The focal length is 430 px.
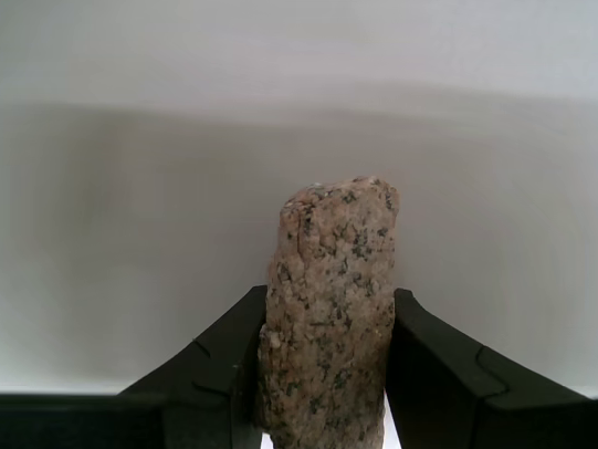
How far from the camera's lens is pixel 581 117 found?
12.3cm

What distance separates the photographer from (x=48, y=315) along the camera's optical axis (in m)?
0.119

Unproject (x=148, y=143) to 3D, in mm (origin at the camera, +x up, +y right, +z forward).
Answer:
(23, -43, 121)

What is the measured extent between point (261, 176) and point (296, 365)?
5.9cm

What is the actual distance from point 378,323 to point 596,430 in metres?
0.047

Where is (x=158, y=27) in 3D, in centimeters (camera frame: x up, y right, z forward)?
(5.7, -4.0, 12.2)

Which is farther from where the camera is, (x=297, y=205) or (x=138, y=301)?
(x=138, y=301)

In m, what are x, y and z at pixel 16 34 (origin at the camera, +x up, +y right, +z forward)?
(0.055, -0.082, 0.121)

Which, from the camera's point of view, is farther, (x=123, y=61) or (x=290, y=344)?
(x=123, y=61)

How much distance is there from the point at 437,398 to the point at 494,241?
0.064 m

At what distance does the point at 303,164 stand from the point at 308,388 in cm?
6.3

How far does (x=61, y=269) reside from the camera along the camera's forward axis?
11.9 cm

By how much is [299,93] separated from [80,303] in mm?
85

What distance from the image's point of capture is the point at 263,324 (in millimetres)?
83

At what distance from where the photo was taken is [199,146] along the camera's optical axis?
0.121m

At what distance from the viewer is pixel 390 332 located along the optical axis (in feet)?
0.288

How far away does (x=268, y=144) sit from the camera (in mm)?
121

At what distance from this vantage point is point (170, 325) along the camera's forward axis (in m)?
0.119

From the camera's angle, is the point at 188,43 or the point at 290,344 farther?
the point at 188,43

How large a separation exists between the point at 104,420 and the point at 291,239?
0.051 metres

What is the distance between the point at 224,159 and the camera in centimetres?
12.1
